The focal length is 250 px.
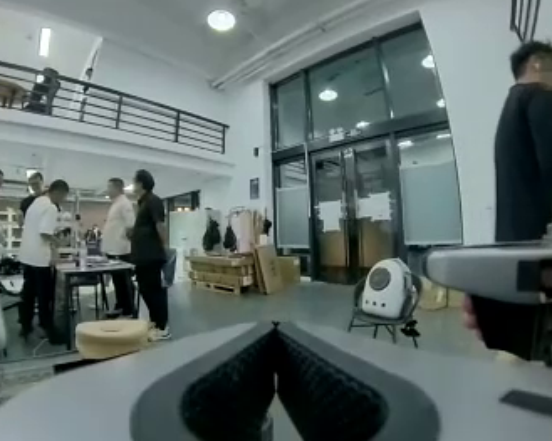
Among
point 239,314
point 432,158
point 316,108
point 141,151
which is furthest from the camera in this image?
point 316,108

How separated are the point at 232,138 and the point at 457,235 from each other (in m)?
4.992

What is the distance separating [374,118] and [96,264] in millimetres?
4463

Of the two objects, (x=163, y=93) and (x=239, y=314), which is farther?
(x=163, y=93)

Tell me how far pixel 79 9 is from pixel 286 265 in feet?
20.387

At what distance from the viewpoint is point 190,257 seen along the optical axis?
175.98 inches

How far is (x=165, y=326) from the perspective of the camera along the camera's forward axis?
2259mm

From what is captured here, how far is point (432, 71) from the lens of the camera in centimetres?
338.6

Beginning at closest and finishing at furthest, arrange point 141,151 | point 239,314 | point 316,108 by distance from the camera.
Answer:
point 239,314 < point 141,151 < point 316,108

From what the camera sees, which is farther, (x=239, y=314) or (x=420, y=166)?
(x=420, y=166)

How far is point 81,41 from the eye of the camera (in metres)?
4.012

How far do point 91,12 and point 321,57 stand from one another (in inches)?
181.62

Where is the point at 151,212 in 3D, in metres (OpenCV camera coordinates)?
(-1.151, -0.068, 2.205)

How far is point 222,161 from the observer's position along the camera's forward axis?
18.245ft

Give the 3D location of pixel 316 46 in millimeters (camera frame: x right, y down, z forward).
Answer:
(816, -3411, 4301)

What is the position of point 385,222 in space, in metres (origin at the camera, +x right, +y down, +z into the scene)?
(1.766, 0.041, 3.951)

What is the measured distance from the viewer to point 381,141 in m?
3.970

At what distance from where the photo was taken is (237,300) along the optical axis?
3.590m

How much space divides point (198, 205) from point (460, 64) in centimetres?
644.2

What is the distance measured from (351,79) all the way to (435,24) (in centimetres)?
177.9

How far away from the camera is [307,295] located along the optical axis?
3.809 m

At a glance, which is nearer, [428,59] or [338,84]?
[428,59]

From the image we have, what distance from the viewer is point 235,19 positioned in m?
4.214
